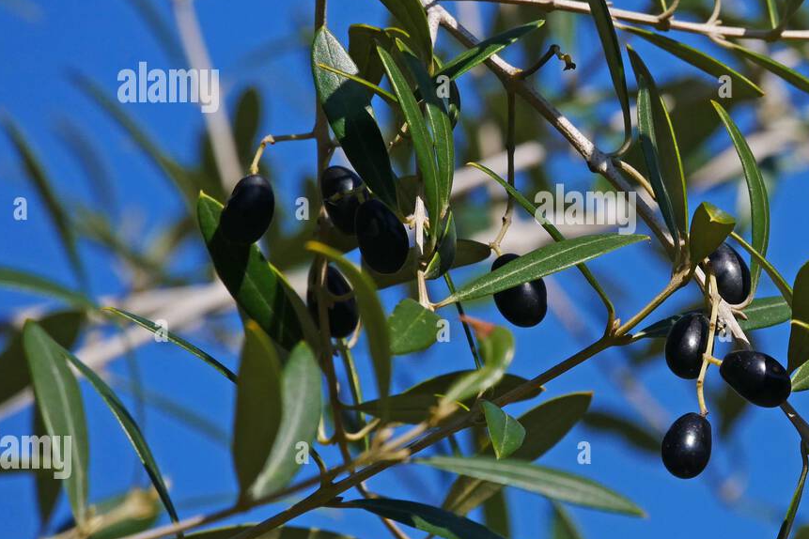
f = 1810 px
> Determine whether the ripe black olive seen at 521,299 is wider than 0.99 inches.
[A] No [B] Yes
A
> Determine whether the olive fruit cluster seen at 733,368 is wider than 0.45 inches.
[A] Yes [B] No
A
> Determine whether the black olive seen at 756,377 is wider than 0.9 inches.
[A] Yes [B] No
B
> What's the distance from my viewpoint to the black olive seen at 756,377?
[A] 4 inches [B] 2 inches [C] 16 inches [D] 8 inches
C
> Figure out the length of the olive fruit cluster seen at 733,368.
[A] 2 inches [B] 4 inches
A
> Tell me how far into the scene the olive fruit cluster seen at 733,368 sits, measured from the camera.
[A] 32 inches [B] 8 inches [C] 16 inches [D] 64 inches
C
